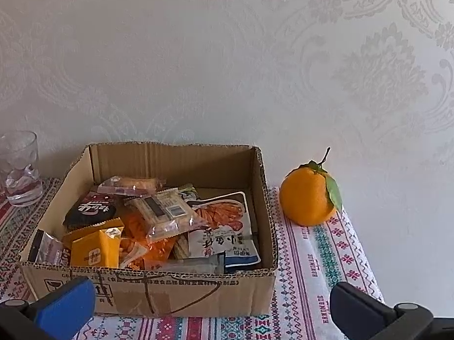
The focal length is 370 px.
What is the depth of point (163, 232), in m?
0.385
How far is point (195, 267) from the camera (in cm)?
36.0
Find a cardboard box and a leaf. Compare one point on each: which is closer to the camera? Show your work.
Cardboard box: at (213, 169), depth ≈ 52.7 cm
Leaf: at (333, 193), depth ≈ 46.2 cm
Depths: 46.2 < 52.7
Closer: leaf
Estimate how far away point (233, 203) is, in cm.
45.2
